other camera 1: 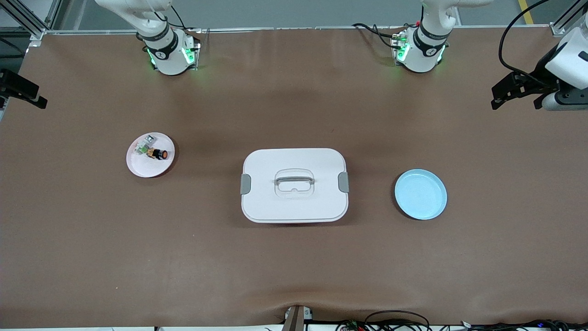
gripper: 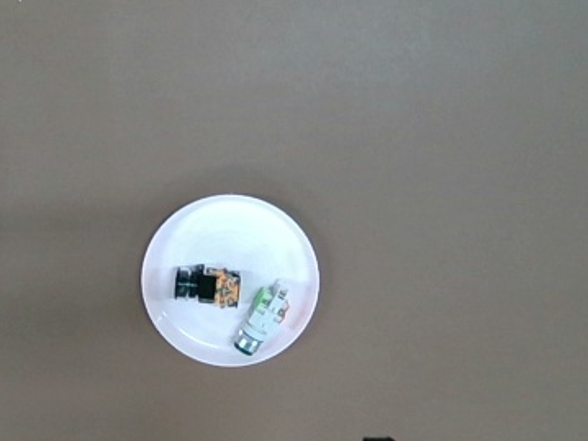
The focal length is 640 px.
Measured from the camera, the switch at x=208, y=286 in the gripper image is 64.8 centimeters away.
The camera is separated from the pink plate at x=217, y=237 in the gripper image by 66.3 centimeters.
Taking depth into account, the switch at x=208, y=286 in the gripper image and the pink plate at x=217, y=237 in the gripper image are 5.2 centimeters apart.
